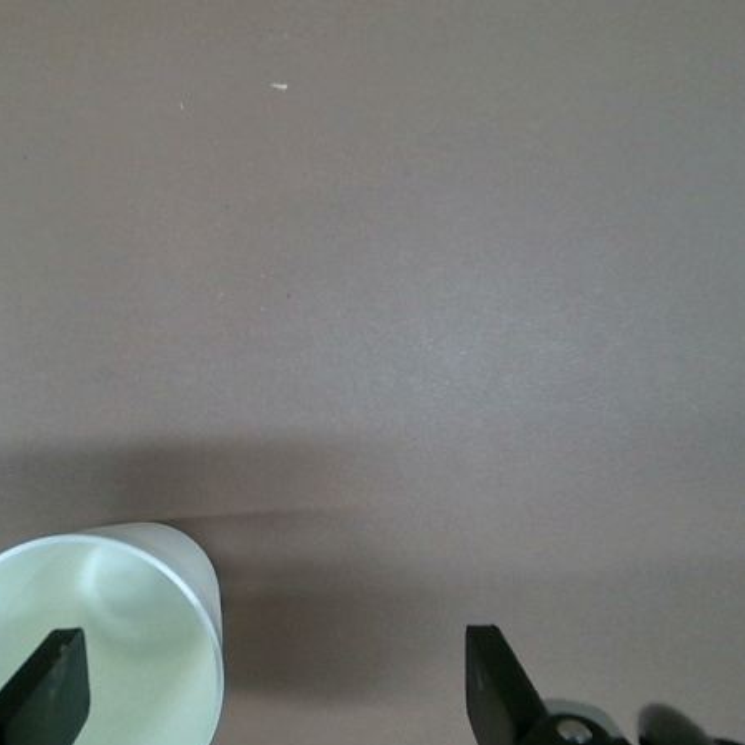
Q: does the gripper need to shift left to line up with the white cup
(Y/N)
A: Y
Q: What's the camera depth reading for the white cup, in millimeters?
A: 244 millimetres
